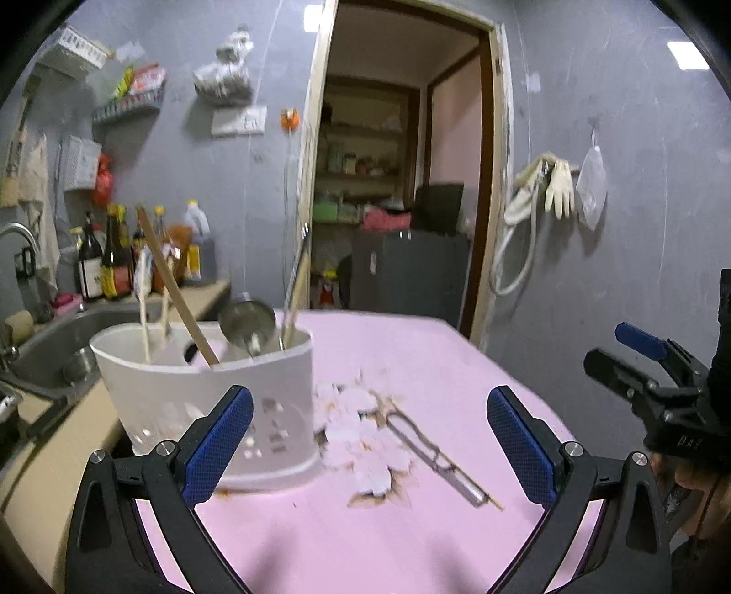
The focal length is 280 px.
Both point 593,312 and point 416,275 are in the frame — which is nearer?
point 593,312

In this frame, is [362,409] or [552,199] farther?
[552,199]

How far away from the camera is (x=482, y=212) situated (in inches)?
39.96

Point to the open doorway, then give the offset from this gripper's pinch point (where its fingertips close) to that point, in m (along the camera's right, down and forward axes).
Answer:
(401, 182), offset (0.268, -1.008, 1.886)

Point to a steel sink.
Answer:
[58, 339]

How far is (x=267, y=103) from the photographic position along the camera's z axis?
0.64m

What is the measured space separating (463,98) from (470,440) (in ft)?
5.83

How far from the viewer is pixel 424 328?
553 mm

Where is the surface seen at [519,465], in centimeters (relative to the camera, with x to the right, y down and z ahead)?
(5.1, 5.2, 7.3)

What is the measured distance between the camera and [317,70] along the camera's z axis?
2.106ft

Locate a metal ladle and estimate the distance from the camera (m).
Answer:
[244, 322], 0.187 m

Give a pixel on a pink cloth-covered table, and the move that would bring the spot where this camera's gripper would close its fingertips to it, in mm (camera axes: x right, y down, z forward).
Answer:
[411,366], offset (67, 53, 280)

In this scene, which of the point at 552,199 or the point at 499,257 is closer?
the point at 552,199

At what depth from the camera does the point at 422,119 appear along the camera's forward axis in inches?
69.70

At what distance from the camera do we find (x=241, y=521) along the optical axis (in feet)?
0.50

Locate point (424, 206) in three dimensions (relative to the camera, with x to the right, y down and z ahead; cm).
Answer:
(34.6, -61.0, 159.3)

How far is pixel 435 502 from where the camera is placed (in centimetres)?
18.9

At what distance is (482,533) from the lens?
15.4 centimetres

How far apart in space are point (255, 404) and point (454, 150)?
174.9 centimetres

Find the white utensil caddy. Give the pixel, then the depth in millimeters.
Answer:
(205, 392), 147 millimeters

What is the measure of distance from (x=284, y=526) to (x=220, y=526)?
0.169ft

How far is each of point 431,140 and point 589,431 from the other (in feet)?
6.51
